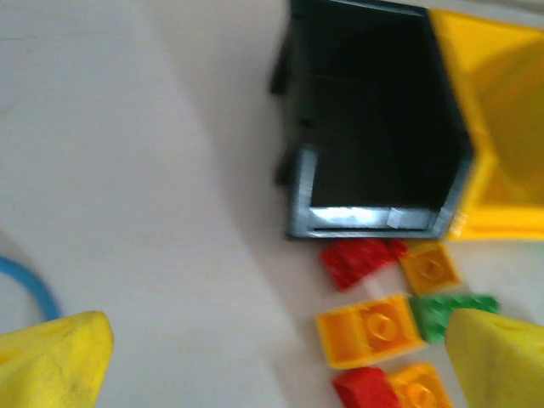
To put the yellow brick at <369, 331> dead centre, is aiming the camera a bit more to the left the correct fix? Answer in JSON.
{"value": "no"}

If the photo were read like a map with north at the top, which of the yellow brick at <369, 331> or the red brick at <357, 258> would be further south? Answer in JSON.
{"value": "the yellow brick"}

